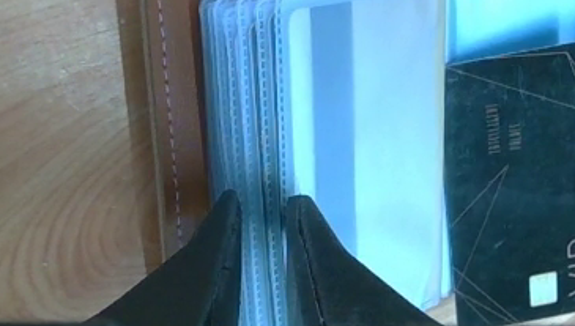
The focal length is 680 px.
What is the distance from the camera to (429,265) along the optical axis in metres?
0.19

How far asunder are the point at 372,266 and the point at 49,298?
0.255 ft

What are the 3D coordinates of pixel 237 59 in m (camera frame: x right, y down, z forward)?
(-0.010, -0.021, 0.138)

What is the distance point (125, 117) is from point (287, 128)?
0.04 meters

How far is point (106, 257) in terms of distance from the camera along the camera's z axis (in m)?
0.15

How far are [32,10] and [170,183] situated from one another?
4.6 centimetres

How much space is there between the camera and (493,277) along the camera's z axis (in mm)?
201

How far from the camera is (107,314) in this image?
8.4 centimetres

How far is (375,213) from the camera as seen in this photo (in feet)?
0.56

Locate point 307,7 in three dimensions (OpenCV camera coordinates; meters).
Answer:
(0.004, -0.033, 0.142)

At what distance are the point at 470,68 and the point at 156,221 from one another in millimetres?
90

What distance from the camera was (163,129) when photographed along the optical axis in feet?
0.48

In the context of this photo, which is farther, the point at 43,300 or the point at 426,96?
the point at 426,96

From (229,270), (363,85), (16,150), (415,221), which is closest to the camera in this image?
(229,270)

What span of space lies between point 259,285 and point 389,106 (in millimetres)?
53

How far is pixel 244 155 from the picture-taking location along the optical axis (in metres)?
0.14

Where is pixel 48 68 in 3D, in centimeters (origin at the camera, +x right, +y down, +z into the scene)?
(-4.7, -1.9, 13.3)

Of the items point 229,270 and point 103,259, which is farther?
point 103,259

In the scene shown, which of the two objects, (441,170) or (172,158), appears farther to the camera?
(441,170)

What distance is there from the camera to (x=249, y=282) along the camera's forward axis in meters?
0.15

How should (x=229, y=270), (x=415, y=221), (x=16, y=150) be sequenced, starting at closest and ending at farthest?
1. (x=229, y=270)
2. (x=16, y=150)
3. (x=415, y=221)

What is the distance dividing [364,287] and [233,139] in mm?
59

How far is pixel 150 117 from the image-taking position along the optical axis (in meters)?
0.15
